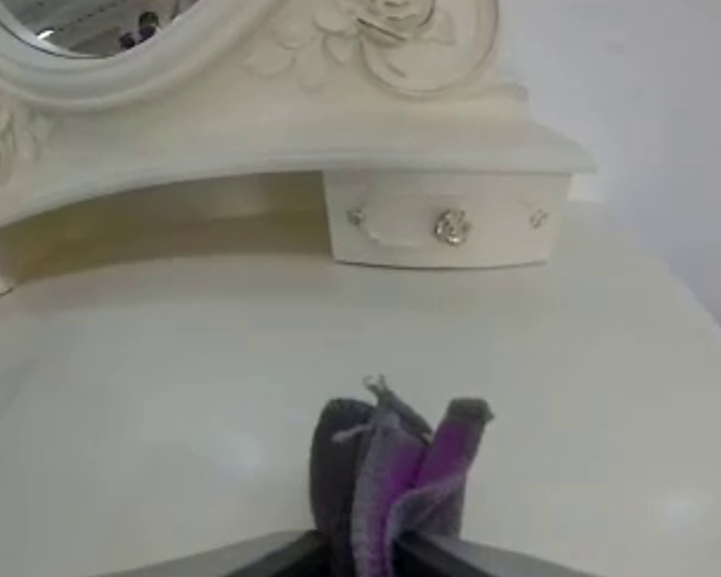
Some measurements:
Input: Now determine: the surface at (502, 105) or the small drawer at (447, 216), which is farther from the camera?
Output: The surface at (502, 105).
Input: Range to the surface at (658, 521) (centimetres)?
Output: 10.8 cm.
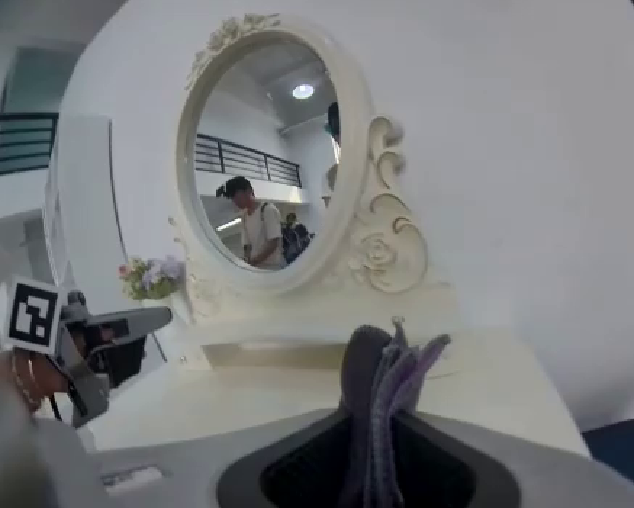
Input: Now determine: the cloth at (380, 408) or the surface at (502, 424), which is farther from the camera?
Output: The surface at (502, 424).
Input: Range to the surface at (467, 106) (centimetres)?
Output: 28.5 cm.
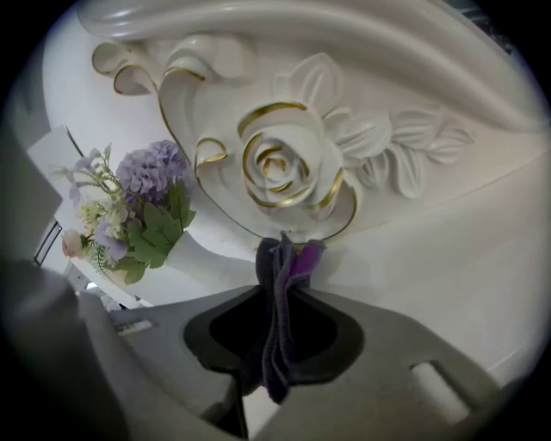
Input: Now determine: the rose carving at (280, 168) or the surface at (166, 257), which is farther from the camera?
Output: The surface at (166, 257).
Input: Range to the surface at (256, 186) (centimetres)?
Output: 7.9 cm.
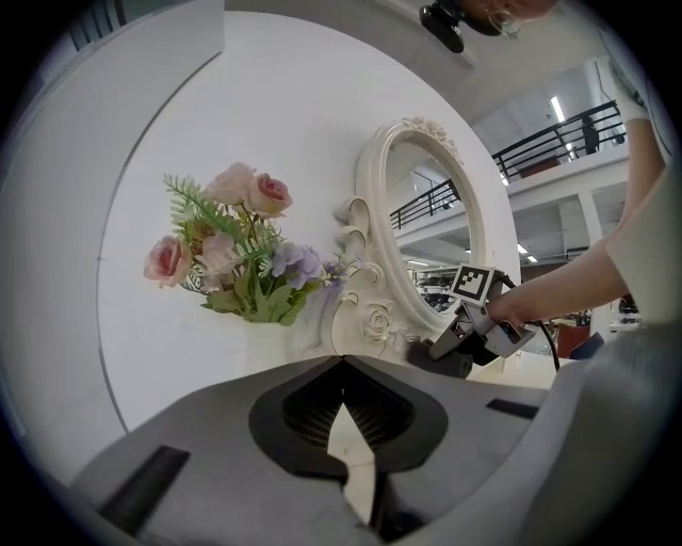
Input: Now determine: the surface at (425, 146) or the cloth at (439, 357), which is farther from the camera?
Output: The surface at (425, 146).
Input: Range to the surface at (329, 298) (centimetres)?
Output: 28.2 cm.
